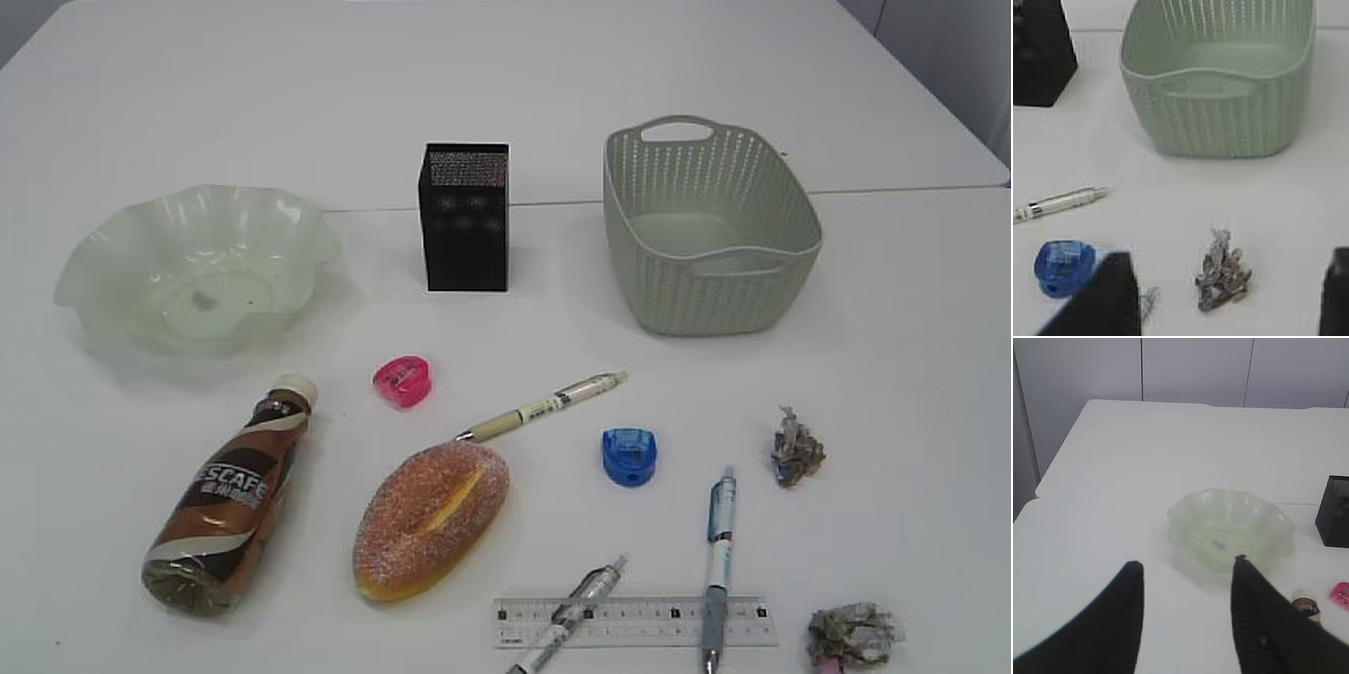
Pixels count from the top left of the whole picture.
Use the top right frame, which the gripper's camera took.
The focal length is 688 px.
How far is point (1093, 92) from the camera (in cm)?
66.4
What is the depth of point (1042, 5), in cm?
61.6
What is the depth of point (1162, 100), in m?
0.53
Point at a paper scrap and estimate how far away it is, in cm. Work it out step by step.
Position in the image: (1223, 273)
Endpoints: (1223, 231), (1223, 304)
Size in the image = 304 − 231 = 73 px
Actual size ≈ 4.8 cm
Distance from the camera = focal length × actual size ÷ size in the image = 688 × 4.8 ÷ 73 = 45.2 cm
